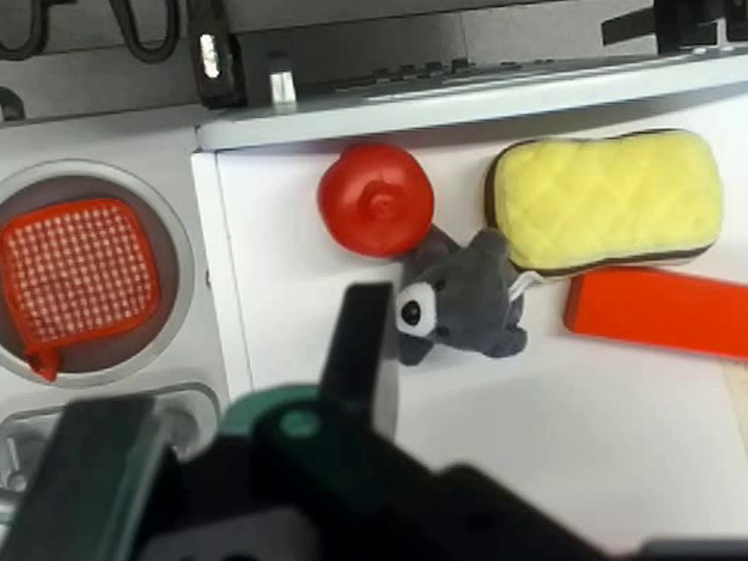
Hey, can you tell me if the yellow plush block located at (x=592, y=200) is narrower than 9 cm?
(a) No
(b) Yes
b
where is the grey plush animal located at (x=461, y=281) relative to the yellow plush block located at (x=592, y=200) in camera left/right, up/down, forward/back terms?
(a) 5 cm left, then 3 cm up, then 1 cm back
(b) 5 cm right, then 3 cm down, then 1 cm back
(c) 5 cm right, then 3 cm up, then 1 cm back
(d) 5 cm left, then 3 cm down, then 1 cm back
d
